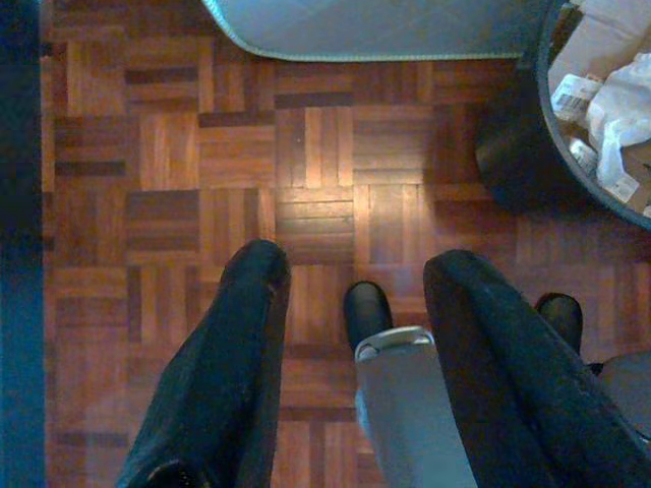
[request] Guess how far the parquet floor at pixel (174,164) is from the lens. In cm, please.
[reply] 67.7 cm.
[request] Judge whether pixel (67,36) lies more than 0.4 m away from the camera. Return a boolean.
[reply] True
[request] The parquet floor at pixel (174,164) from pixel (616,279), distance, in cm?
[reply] 72.8 cm.
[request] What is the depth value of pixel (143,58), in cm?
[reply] 67.7 cm.
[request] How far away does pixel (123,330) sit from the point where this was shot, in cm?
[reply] 68.3 cm.
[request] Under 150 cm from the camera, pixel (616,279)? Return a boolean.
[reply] True
